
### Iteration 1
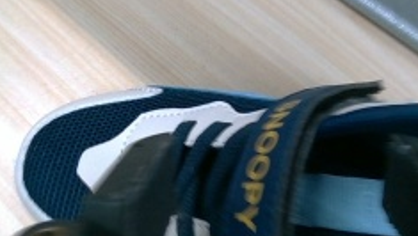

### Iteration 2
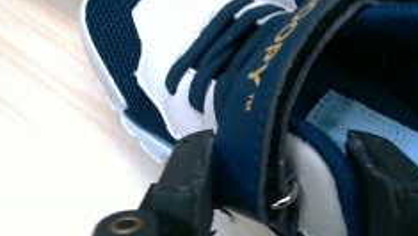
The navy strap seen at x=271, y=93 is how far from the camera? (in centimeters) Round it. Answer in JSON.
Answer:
{"answer_cm": 8}
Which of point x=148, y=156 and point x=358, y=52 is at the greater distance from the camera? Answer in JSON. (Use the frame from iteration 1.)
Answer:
{"answer": "point x=358, y=52"}
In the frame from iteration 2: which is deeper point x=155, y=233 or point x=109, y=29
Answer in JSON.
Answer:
{"answer": "point x=109, y=29"}
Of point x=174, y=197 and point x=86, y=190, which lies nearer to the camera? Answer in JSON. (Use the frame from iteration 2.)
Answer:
{"answer": "point x=174, y=197"}
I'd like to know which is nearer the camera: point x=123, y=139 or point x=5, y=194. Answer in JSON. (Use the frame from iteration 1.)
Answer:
{"answer": "point x=123, y=139"}
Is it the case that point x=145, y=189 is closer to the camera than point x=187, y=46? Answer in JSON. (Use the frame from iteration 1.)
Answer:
{"answer": true}
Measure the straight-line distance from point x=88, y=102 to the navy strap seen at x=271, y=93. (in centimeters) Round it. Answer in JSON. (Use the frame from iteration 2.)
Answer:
{"answer_cm": 15}
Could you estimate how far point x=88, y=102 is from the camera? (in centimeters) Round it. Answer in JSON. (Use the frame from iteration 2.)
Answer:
{"answer_cm": 20}
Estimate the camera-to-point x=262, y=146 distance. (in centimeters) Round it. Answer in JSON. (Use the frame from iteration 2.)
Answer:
{"answer_cm": 8}
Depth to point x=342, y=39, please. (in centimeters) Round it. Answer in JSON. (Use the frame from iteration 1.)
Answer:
{"answer_cm": 21}
